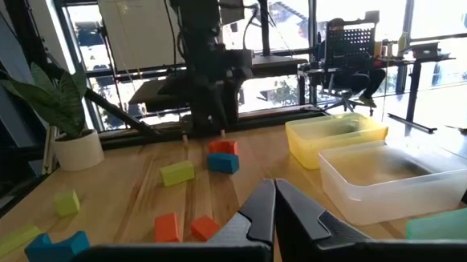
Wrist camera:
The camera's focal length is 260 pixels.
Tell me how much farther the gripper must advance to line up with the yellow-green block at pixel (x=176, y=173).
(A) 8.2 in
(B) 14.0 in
(B)
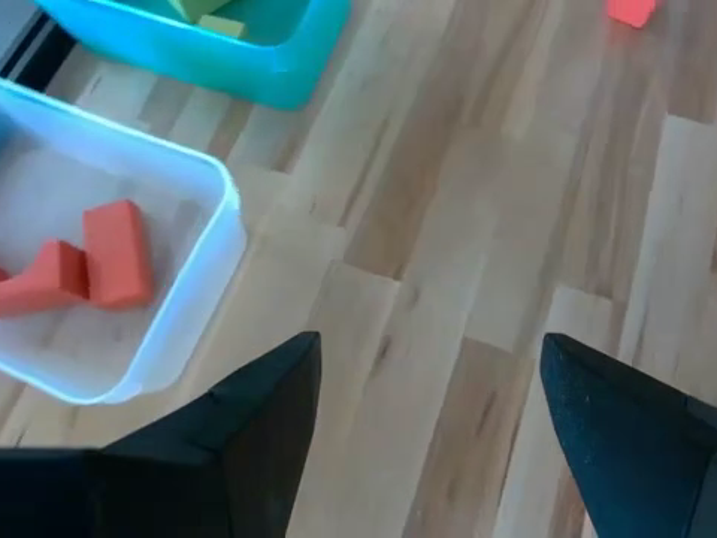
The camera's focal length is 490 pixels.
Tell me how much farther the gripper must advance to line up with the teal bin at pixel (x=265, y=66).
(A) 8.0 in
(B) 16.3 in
(A)
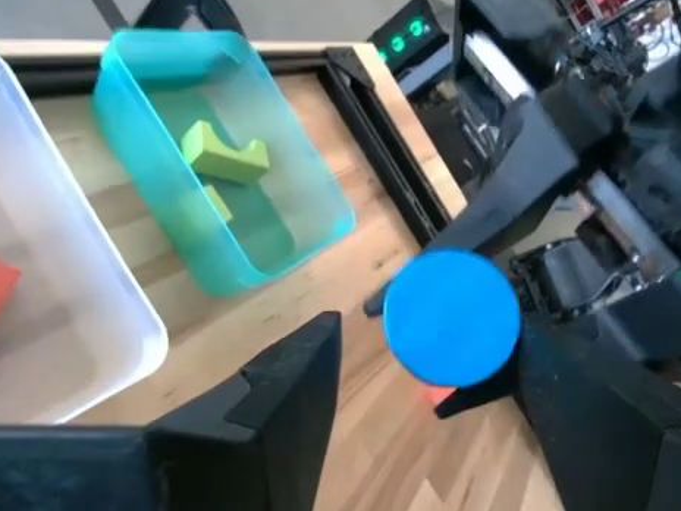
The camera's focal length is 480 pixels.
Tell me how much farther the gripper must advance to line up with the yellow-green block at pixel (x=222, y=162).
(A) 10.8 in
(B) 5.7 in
(A)
